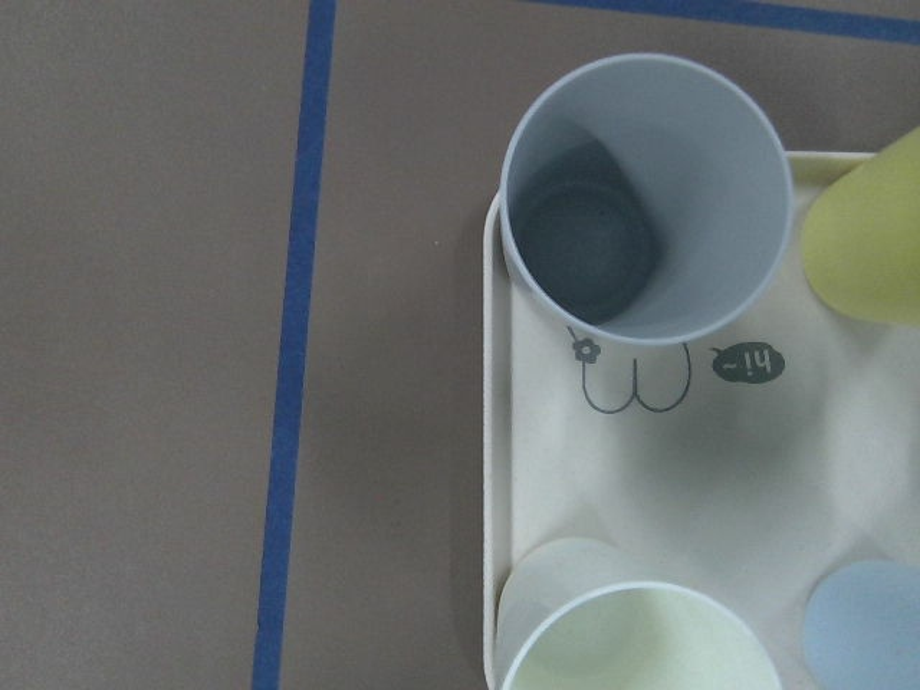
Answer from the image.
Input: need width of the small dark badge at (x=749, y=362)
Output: Best guess: 1.6 centimeters.
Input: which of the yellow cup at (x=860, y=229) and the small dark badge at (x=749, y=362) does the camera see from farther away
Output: That's the small dark badge.
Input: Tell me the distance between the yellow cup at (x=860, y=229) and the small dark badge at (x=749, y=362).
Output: Roughly 6.5 centimeters.
